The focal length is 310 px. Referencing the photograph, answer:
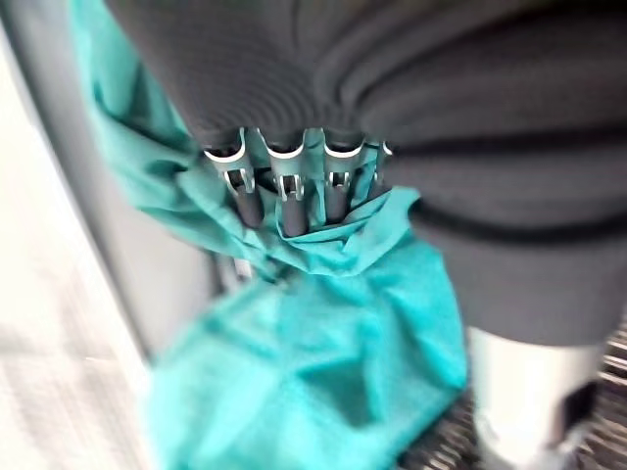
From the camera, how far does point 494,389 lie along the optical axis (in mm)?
81

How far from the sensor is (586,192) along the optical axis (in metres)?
0.048

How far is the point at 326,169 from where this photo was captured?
0.124 metres

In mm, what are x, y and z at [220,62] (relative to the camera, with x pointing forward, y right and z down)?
(68, -22, -42)

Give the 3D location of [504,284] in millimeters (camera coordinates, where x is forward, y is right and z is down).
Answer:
(64, 38, 7)

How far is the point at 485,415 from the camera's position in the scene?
8.7 centimetres

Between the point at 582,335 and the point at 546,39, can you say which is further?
the point at 582,335

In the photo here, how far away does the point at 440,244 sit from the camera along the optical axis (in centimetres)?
7.1

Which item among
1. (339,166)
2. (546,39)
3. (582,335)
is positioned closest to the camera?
(546,39)

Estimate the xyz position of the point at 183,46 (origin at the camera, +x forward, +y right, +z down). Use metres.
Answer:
(0.066, -0.029, -0.044)

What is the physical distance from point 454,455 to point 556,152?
0.589 feet

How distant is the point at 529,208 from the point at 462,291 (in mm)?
27

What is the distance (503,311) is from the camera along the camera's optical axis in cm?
6.9

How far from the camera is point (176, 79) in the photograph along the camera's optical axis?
75mm

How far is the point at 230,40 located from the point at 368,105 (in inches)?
1.20

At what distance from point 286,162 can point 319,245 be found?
0.044 metres

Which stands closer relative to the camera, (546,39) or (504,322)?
(546,39)

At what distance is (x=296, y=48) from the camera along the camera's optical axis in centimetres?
6.0

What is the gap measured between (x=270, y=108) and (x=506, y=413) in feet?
0.332

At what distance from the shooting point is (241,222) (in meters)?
0.145

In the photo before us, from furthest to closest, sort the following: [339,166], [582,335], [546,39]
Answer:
[339,166]
[582,335]
[546,39]

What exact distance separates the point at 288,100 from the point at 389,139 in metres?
0.027

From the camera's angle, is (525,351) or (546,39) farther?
(525,351)
